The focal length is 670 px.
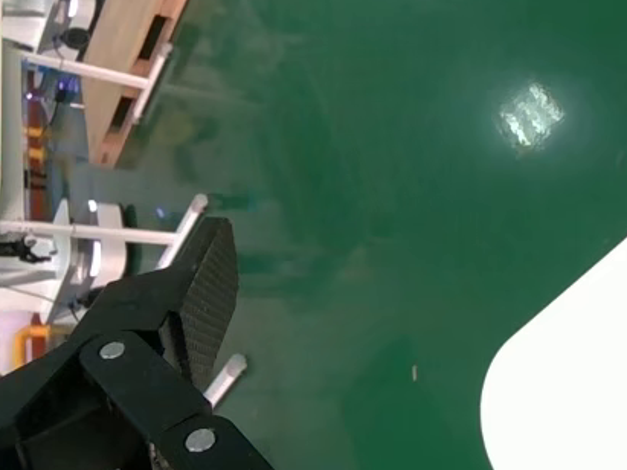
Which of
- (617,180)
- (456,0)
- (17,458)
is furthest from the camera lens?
(456,0)

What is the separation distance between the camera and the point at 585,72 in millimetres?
327

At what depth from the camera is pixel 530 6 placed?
14.23 inches

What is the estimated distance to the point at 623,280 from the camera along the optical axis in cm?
30.0

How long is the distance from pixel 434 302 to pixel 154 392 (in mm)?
347

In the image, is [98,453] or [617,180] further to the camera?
[617,180]

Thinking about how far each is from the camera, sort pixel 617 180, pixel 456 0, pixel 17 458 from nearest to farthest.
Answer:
1. pixel 17 458
2. pixel 617 180
3. pixel 456 0

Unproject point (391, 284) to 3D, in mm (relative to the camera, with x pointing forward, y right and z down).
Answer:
(471, 57, 35)

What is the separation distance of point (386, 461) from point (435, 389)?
0.077m

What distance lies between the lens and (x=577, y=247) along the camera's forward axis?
333mm

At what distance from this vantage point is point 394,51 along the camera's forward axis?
474 mm

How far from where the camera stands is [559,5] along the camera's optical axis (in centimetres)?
34.3

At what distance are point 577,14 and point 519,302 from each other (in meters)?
0.162

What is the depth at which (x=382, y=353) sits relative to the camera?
0.479 m

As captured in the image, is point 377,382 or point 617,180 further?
point 377,382

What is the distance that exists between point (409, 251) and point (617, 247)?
6.67 inches

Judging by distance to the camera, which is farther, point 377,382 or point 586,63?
point 377,382

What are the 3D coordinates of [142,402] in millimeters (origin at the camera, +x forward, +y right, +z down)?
(99, -23, 23)

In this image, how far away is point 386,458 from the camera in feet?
1.548

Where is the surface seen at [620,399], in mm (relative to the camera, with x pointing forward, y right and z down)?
(301, 145, 78)

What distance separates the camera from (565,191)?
0.338 metres

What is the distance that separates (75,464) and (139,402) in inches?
0.89

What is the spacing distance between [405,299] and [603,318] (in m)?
0.168
